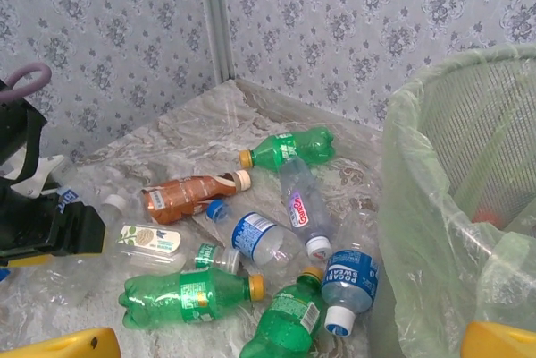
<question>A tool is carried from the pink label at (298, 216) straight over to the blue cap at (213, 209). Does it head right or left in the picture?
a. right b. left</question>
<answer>b.</answer>
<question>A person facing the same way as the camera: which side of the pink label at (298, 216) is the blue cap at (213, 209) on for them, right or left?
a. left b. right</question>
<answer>a.</answer>
